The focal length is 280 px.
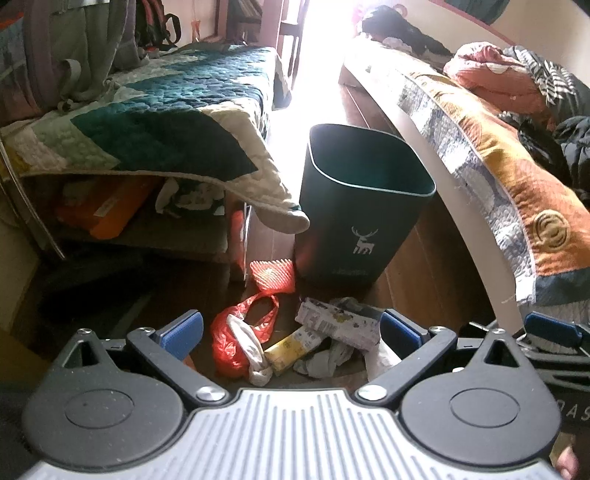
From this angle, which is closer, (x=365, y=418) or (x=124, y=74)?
(x=365, y=418)

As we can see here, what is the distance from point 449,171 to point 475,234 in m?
0.156

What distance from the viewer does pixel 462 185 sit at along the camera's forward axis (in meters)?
0.484

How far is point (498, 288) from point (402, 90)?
70.6 centimetres

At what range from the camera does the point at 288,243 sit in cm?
63.7

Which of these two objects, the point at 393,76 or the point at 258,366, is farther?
the point at 393,76

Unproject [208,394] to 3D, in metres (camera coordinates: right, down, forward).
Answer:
(-0.021, 0.037, 0.060)

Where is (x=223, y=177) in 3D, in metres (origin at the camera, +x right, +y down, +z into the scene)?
(-0.077, -0.078, 0.298)

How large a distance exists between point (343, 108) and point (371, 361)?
1336mm

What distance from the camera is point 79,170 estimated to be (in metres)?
0.288

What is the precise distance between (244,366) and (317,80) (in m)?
1.922

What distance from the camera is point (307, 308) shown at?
45.5 centimetres

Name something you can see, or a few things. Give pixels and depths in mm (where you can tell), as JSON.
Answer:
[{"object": "red plastic bag", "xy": [236, 340], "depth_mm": 412}, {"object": "red foam net", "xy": [273, 275]}, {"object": "orange patterned bed", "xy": [509, 166], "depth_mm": 367}, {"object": "crumpled printed carton", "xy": [337, 323], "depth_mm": 446}, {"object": "yellow wrapper", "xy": [291, 349], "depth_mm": 426}, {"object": "dark green bin", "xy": [363, 207], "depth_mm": 373}]

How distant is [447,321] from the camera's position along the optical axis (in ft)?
1.799

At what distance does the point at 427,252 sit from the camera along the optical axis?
2.237ft

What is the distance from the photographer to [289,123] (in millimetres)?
1128

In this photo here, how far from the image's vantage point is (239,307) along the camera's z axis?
479 millimetres

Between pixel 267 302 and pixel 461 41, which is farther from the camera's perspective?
pixel 461 41
